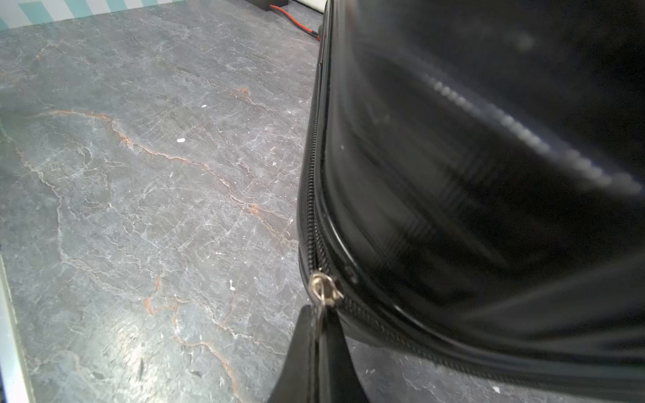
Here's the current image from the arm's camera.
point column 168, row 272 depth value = 18.1 cm.
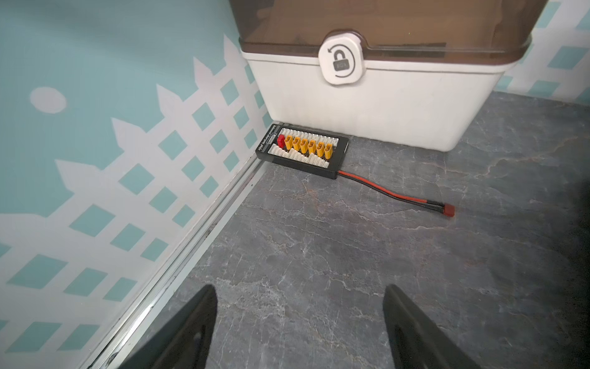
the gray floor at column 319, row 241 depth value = 26.8 cm.
